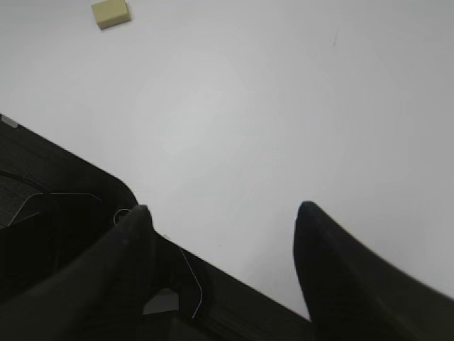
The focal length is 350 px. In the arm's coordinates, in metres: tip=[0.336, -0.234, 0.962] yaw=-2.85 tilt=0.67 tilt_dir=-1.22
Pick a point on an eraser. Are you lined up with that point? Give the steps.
Eraser: pixel (111, 12)
Going straight down, the gripper lands at: (231, 237)
Gap right in the picture ≈ -0.110 m
Gap up in the picture ≈ 0.208 m
Picture right, in the arm's axes = (cos(yaw), sin(yaw)) = (cos(-2.85), sin(-2.85)) = (-0.958, -0.287)
Picture up, in the arm's axes = (-sin(yaw), cos(yaw)) = (0.287, -0.958)
Move = gap right × picture right + gap up × picture up = -0.110 × (-0.958, -0.287) + 0.208 × (0.287, -0.958) = (0.165, -0.168) m
Goal = tip + move = (0.336, -0.234) + (0.165, -0.168) = (0.501, -0.402) m
Distance to move = √(0.165² + (-0.168)²) = 0.235 m
Lined up (within 0.02 m)? 0.235 ≥ 0.02, so no
